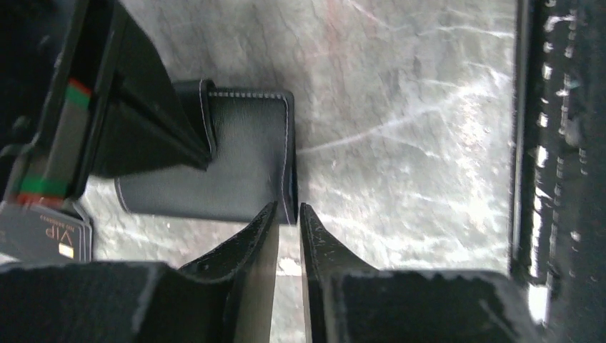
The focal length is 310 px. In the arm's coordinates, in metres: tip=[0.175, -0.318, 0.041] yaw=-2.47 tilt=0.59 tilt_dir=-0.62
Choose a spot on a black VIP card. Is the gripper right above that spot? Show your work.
Black VIP card: pixel (45, 236)
Where the gripper would land: (298, 193)
Offset right in the picture ≈ -0.180 m
Offset up in the picture ≈ -0.048 m
Picture right, in the arm's axes = (cos(yaw), sin(yaw)) = (cos(-2.47), sin(-2.47)) = (-0.783, -0.622)
Picture up, in the arm's axes = (-sin(yaw), cos(yaw)) = (0.622, -0.783)
Move = offset right · picture right + offset up · picture up = -0.180 · (-0.783, -0.622) + (-0.048) · (0.622, -0.783) = (0.111, 0.150) m
Goal = tip + move = (0.175, -0.318) + (0.111, 0.150) = (0.286, -0.168) m
Length of the move = √(0.111² + 0.150²) = 0.187 m
Lined up (within 0.02 m)? 0.187 ≥ 0.02, so no
